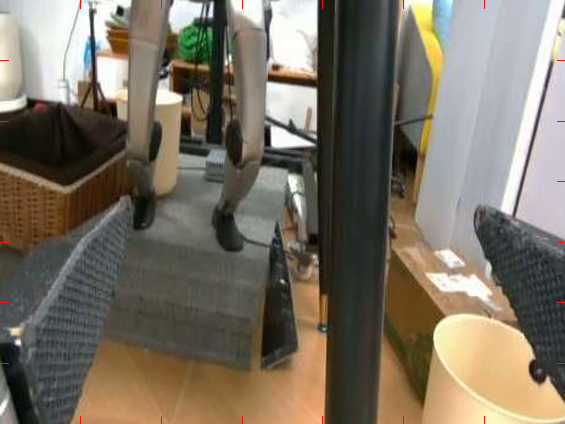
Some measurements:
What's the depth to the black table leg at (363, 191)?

30.7 centimetres

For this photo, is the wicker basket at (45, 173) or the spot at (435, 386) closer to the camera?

the spot at (435, 386)

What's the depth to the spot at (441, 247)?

150.3 centimetres

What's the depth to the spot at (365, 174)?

30.4 centimetres

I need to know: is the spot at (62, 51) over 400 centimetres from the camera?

no

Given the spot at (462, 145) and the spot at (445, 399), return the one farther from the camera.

the spot at (462, 145)

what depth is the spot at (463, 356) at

80.3 centimetres

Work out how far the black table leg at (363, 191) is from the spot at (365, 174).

1.0 centimetres

